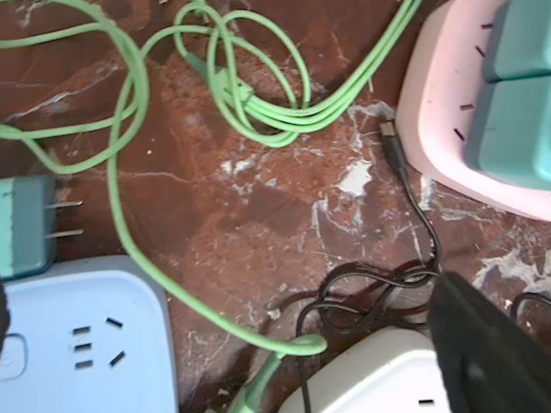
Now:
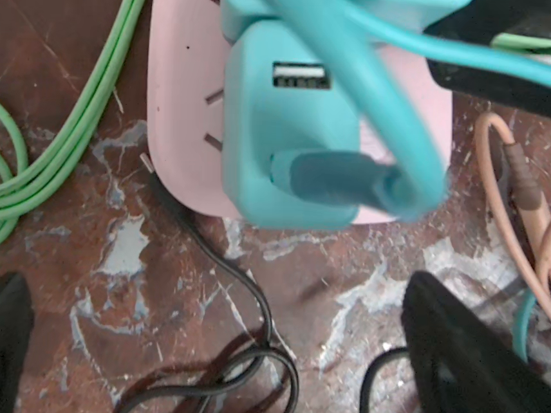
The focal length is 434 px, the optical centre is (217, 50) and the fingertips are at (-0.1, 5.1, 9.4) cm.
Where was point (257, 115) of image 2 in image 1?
out of view
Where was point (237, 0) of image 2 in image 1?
out of view
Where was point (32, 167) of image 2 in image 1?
[316, 106]
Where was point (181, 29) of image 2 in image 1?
[456, 60]
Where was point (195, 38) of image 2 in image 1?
[463, 68]
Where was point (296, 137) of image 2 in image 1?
out of view
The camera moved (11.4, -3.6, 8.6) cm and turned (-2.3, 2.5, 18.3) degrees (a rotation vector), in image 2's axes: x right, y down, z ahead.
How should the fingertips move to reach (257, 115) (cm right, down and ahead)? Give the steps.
In image 1: out of view, so can't triangulate
Depth by eye ≈ 9.0 cm
Right of the camera = (x − centre x) × depth ÷ focal length = (257 − 217) × 9.0 ÷ 434 = 0.8 cm
Down from the camera = (y − centre y) × depth ÷ focal length = (115 − 50) × 9.0 ÷ 434 = 1.3 cm
From the fingertips = (right, down, depth) − fingertips = (0.8, 1.3, 9.0) − (-0.1, 5.1, 9.4) = (0.9, -3.8, -0.4) cm
Would the fingertips close on that exact spot? no
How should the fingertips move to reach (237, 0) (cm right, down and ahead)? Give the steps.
In image 1: out of view, so can't triangulate
Depth by eye ≈ 9.8 cm
Right of the camera = (x − centre x) × depth ÷ focal length = (237 − 217) × 9.8 ÷ 434 = 0.5 cm
Down from the camera = (y − centre y) × depth ÷ focal length = (0 − 50) × 9.8 ÷ 434 = -1.1 cm
From the fingertips = (right, down, depth) − fingertips = (0.5, -1.1, 9.8) − (-0.1, 5.1, 9.4) = (0.6, -6.2, 0.4) cm
Would the fingertips close on that exact spot? no
